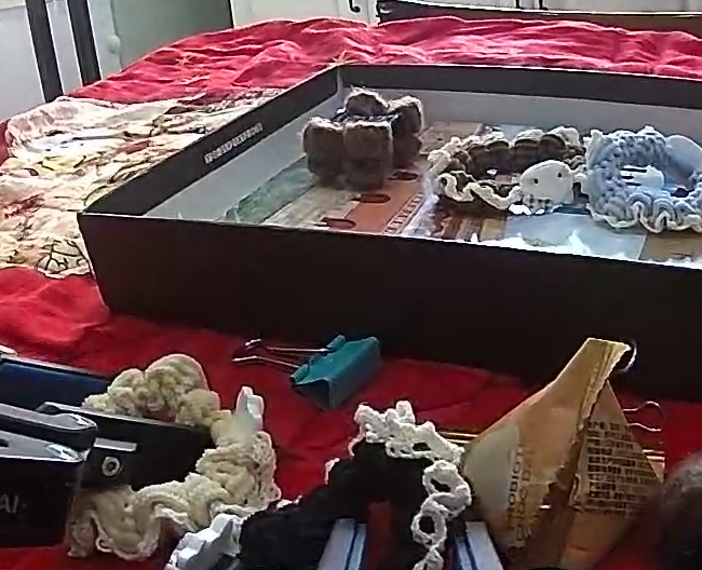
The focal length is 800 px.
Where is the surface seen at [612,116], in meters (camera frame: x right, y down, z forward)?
(0.132, -0.088, 0.391)

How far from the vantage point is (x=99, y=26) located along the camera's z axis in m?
1.985

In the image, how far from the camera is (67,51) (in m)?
1.945

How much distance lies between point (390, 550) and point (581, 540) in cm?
5.1

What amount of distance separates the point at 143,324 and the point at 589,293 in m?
0.163

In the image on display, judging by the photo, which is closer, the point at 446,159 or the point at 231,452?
the point at 231,452

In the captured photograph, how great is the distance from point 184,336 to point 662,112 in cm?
25.9

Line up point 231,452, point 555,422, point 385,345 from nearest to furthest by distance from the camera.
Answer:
point 555,422, point 231,452, point 385,345

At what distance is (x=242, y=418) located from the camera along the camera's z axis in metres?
0.202

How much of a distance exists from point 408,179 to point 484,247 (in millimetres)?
156

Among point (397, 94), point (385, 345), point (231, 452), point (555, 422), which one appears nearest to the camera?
point (555, 422)

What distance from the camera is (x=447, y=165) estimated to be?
343 mm

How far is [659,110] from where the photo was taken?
0.379 m

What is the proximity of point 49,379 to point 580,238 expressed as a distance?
197mm

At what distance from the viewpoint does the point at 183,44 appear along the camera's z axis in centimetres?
75.9

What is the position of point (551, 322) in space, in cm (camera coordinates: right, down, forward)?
(5.6, 1.0, 21.9)

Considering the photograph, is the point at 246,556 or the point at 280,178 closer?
the point at 246,556

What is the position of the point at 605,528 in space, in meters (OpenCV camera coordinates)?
(0.054, 0.052, 0.161)

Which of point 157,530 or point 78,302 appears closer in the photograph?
point 157,530

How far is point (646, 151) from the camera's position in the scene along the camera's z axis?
0.322 metres

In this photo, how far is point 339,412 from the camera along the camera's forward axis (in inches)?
9.05

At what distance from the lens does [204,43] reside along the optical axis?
0.756 m

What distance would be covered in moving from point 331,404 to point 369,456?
9.4 centimetres
